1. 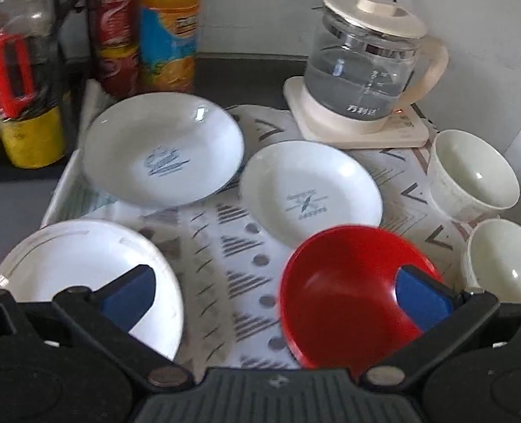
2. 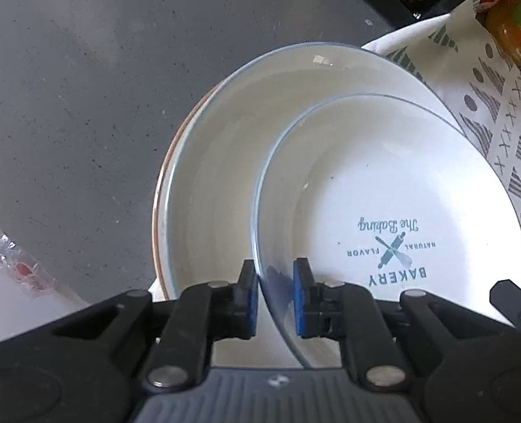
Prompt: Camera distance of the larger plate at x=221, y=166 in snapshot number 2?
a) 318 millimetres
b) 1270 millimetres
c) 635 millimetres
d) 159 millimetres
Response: d) 159 millimetres

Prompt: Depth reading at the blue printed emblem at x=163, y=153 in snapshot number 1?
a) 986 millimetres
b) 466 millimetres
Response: b) 466 millimetres

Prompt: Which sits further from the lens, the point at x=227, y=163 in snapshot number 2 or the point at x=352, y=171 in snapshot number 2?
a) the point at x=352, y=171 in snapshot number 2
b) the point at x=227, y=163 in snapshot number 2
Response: a) the point at x=352, y=171 in snapshot number 2

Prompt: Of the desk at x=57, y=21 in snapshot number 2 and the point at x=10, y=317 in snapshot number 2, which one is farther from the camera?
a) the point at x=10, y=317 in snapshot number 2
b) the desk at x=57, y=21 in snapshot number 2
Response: a) the point at x=10, y=317 in snapshot number 2

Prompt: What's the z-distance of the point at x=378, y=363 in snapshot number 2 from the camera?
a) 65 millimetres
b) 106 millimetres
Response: a) 65 millimetres

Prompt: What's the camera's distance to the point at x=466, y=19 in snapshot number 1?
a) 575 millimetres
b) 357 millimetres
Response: a) 575 millimetres

